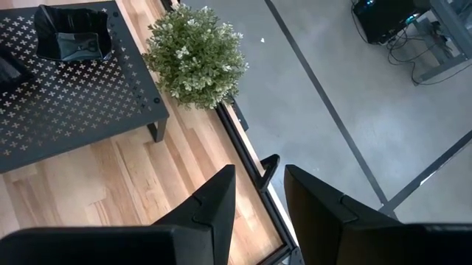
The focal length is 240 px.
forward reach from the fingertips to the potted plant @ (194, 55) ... 338 mm
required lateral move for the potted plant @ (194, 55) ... Left
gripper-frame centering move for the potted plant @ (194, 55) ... Left by 91 mm, then up by 36 mm
